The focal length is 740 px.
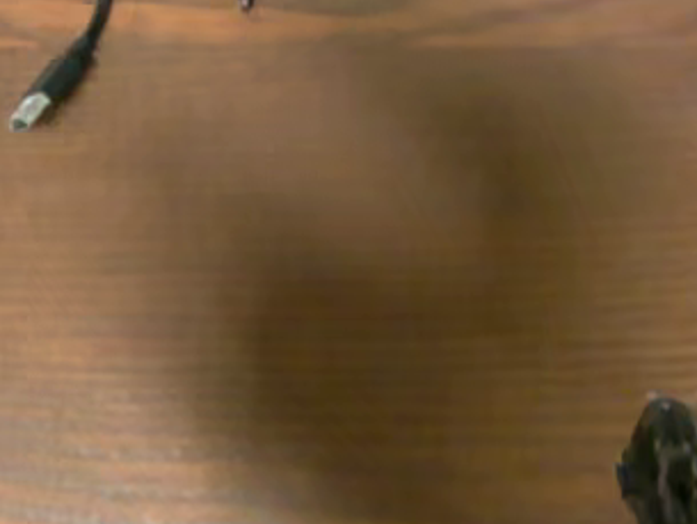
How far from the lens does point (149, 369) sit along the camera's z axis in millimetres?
225

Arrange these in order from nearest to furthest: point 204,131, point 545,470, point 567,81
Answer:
1. point 545,470
2. point 204,131
3. point 567,81

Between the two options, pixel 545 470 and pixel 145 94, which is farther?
pixel 145 94

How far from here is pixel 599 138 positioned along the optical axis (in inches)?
10.61

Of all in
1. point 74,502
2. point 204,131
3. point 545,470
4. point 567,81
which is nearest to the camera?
point 74,502

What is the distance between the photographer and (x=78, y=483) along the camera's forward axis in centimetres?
21.2

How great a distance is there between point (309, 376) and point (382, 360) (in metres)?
0.023

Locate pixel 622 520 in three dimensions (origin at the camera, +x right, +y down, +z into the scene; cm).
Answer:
(7.6, 7.3, 22.9)

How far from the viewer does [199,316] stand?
0.762 feet

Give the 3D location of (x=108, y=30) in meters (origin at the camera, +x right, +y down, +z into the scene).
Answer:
(-0.089, -0.086, 0.262)

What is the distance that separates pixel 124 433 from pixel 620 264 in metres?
0.166

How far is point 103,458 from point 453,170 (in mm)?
146

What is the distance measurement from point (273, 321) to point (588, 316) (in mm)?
99

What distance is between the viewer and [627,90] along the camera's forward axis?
0.909ft

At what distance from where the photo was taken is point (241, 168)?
250 mm

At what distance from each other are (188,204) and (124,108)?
0.044 metres

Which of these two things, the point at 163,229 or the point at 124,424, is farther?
the point at 163,229

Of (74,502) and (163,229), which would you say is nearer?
(74,502)

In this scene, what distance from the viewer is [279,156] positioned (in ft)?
0.831

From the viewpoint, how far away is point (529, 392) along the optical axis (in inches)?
9.34

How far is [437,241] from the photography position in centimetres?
25.0

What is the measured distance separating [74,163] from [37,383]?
0.075m

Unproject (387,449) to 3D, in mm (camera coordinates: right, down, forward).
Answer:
(10, 55, 227)
